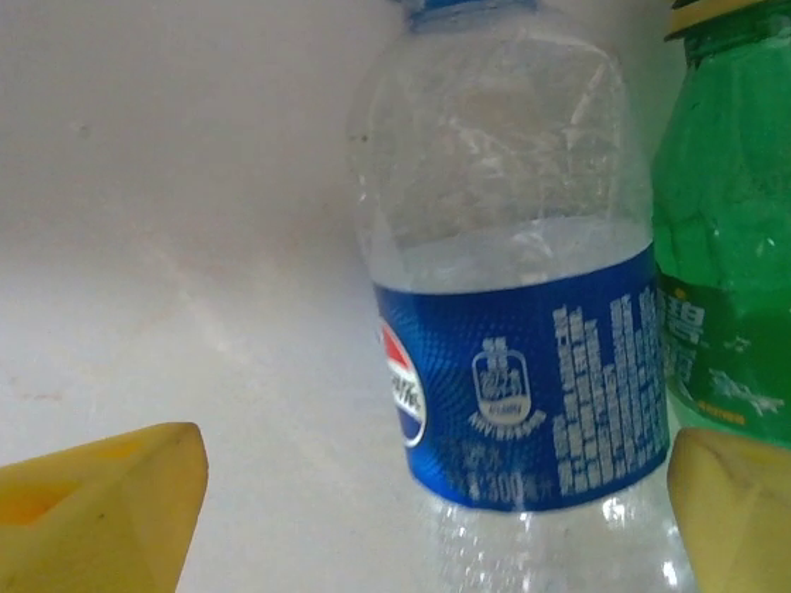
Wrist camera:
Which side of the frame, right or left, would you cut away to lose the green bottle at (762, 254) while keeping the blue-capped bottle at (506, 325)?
right
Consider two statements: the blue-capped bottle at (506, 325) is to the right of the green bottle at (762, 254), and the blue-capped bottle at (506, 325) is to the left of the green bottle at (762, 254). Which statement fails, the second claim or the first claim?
the first claim
